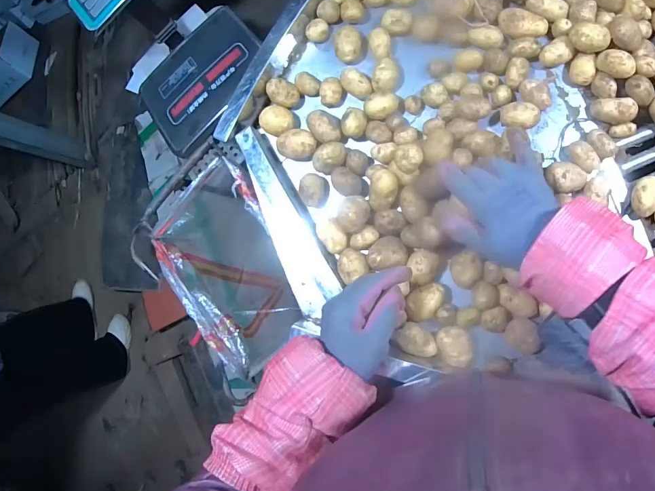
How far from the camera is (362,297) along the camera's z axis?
393 millimetres

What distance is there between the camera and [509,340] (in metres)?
0.433

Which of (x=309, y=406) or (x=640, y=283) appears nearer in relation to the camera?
(x=640, y=283)

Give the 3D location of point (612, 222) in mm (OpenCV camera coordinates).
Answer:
(240, -22, 296)

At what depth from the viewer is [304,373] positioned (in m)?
0.371

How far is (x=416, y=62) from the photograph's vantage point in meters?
0.514

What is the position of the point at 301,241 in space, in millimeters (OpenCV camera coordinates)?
(-31, -5, 497)

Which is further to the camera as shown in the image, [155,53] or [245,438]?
[155,53]

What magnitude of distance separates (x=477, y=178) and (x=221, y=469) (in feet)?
1.186

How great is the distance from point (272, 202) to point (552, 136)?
0.353 metres

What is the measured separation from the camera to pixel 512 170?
35.8cm

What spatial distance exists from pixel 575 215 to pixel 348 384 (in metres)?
0.252

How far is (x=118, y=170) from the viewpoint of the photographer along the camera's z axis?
146.2 cm

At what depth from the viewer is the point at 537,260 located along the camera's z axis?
0.318 meters

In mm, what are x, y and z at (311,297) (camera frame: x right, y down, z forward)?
(-20, 62, 508)

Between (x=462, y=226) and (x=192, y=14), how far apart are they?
3.746ft

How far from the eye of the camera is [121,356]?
4.943ft

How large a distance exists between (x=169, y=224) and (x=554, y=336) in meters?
0.549

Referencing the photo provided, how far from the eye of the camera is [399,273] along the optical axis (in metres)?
0.408

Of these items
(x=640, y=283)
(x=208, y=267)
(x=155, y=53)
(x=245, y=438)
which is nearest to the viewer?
(x=640, y=283)

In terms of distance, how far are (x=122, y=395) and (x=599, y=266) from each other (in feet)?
5.809

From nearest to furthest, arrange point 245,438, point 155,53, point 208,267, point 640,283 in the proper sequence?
point 640,283 < point 245,438 < point 208,267 < point 155,53
